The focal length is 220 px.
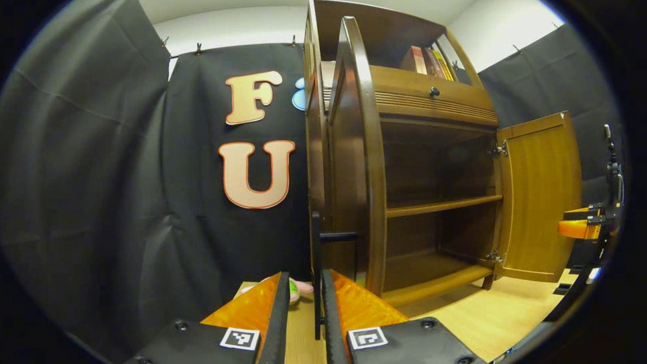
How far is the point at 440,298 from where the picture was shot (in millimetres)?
483

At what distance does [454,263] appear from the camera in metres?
0.67

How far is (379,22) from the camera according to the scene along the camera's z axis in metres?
0.56

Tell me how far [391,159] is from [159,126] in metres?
1.03

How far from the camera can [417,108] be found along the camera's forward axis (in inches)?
17.65

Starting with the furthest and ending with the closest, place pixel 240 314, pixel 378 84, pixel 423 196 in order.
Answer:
pixel 423 196, pixel 378 84, pixel 240 314

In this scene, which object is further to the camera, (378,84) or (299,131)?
(299,131)

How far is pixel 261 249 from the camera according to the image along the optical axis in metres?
0.97

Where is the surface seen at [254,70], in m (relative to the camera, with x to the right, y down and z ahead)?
(-0.351, -0.667, 0.946)

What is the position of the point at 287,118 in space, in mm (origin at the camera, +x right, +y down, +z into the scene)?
(-168, -344, 967)

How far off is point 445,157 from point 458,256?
0.46m

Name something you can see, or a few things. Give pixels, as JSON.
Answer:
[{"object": "thin black handle", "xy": [319, 279]}]

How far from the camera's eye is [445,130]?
0.52 metres

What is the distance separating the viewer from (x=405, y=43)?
0.67m

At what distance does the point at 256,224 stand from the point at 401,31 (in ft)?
3.79

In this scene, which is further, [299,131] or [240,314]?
[299,131]

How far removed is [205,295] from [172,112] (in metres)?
1.06

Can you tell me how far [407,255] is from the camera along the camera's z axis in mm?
838
